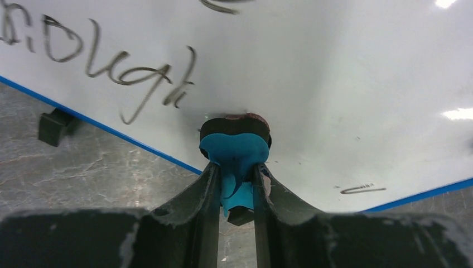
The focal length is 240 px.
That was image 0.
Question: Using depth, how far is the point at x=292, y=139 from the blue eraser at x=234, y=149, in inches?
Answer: 1.5 in

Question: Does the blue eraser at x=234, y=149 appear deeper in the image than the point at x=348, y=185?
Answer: no

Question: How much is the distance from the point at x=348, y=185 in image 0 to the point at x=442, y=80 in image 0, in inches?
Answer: 3.3 in

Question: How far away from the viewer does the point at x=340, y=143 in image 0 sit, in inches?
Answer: 5.5 in

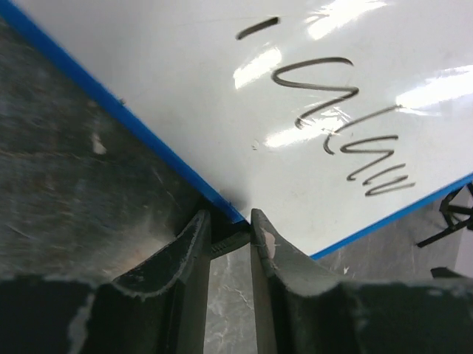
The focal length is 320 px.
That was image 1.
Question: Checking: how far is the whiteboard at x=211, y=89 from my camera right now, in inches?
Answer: 5.3 in

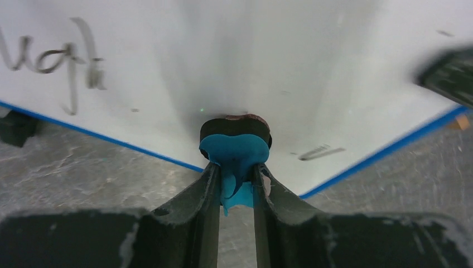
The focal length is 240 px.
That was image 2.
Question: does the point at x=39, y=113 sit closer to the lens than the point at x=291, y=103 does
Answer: no

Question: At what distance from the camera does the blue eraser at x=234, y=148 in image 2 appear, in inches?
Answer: 4.9 in

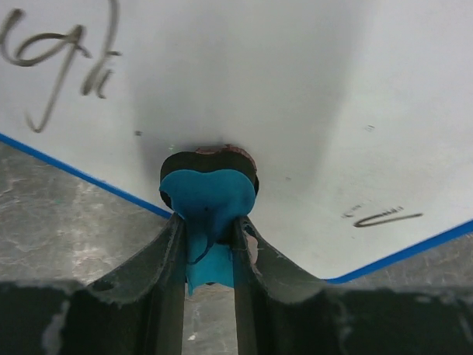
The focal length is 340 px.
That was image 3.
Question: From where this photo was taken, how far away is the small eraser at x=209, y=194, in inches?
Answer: 4.9 in

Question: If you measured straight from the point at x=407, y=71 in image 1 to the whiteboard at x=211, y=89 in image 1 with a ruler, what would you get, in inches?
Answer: 3.5 in

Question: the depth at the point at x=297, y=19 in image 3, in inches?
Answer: 4.1 in

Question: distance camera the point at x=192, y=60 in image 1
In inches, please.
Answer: 5.0 in

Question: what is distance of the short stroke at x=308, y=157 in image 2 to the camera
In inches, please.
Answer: 5.9 in

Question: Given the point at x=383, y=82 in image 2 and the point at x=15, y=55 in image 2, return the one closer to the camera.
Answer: the point at x=383, y=82 in image 2

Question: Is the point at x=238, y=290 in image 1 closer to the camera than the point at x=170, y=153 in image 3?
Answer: no

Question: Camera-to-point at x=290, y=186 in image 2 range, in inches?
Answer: 7.0 in

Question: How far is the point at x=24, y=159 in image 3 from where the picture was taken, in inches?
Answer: 7.2 in

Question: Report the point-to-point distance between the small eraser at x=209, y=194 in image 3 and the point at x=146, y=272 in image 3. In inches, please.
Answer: 1.9 in

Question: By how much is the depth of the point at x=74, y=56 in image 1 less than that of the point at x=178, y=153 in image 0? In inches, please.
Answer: 2.2 in

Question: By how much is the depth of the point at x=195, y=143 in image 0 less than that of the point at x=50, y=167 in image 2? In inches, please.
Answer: 1.5 in

